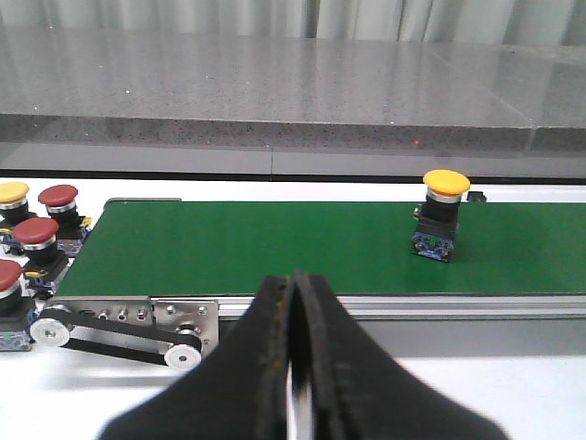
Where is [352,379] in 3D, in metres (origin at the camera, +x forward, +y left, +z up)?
(0.072, -0.009, -0.025)

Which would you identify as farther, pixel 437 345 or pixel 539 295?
pixel 437 345

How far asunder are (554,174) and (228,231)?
53.7 cm

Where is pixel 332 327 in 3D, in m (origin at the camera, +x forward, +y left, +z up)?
(0.090, -0.008, -0.021)

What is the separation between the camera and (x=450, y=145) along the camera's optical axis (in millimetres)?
650

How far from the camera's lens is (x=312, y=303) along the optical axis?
0.10 metres

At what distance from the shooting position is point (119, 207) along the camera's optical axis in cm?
46.9

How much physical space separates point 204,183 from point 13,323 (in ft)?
1.09

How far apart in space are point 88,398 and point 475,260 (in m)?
0.34

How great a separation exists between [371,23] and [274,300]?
1.19m

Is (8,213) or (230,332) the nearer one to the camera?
(230,332)

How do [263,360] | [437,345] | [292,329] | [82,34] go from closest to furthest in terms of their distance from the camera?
[263,360] → [292,329] → [437,345] → [82,34]

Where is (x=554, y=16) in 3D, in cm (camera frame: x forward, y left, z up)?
(119.3, -69.2, 54.0)

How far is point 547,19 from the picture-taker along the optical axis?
120.0 centimetres

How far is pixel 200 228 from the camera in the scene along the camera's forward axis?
17.33 inches

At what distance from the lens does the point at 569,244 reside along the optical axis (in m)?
0.44

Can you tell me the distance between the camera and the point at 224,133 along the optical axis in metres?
0.63

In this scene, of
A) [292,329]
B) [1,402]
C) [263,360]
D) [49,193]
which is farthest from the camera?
[49,193]

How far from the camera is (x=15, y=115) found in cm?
60.8

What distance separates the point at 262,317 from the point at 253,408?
32mm

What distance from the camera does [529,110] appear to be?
0.71m

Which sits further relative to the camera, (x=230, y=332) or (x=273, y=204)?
(x=273, y=204)

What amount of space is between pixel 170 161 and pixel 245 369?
0.62 meters
